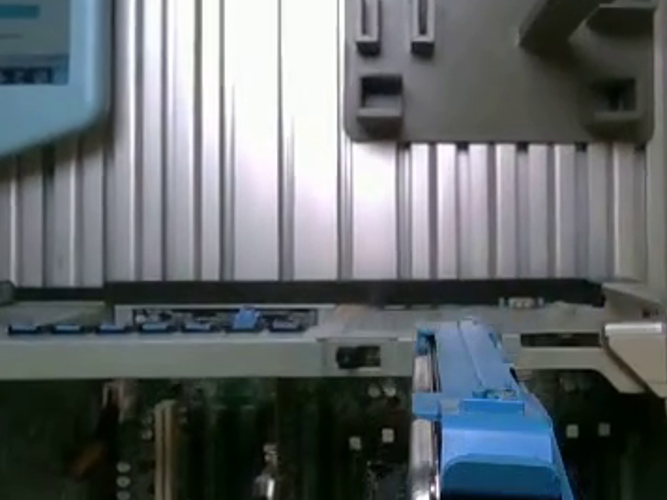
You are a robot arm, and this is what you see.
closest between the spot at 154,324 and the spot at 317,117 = spot at 154,324
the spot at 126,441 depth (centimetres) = 49
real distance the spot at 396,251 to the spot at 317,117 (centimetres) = 10
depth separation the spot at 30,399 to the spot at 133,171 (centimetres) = 10
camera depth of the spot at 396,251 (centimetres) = 49
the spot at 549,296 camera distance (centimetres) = 46
